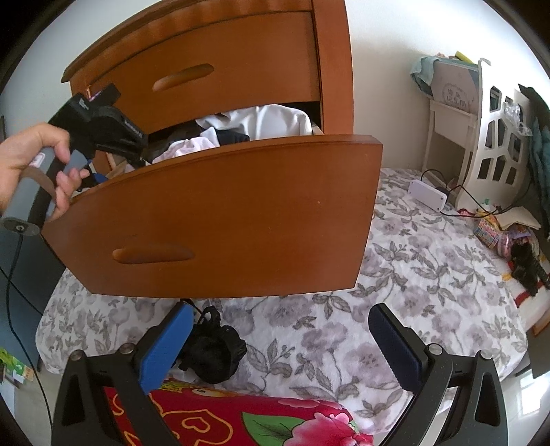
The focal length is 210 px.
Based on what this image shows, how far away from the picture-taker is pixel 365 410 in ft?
0.63

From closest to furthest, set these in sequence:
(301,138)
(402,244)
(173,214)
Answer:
(301,138) → (173,214) → (402,244)

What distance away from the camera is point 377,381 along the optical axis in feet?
0.71

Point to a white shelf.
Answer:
(495, 113)

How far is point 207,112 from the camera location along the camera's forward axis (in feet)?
0.83

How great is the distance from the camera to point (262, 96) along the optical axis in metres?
0.24

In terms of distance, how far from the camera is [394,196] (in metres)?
0.51

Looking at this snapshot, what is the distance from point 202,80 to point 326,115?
183 mm

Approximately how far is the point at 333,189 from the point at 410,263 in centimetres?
32.3

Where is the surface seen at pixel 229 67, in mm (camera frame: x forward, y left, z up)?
(208, 67, 236)

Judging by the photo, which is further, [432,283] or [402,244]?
[402,244]

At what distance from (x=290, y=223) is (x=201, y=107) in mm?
240

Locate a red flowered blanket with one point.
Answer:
[223, 422]

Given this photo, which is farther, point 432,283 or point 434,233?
point 434,233

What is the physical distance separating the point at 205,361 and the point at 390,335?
23.2cm

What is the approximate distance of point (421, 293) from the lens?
0.30 m

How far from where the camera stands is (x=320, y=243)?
158 mm

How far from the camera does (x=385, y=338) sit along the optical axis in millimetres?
86

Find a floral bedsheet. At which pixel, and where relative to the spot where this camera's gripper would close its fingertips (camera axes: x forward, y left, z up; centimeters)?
(412, 274), offset (20.2, -24.6, -2.4)

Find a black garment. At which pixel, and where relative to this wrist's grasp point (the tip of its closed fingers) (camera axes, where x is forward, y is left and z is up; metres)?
[213, 353], offset (0.100, 0.083, -0.103)

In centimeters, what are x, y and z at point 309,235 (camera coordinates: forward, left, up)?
(15.3, -2.2, 0.5)
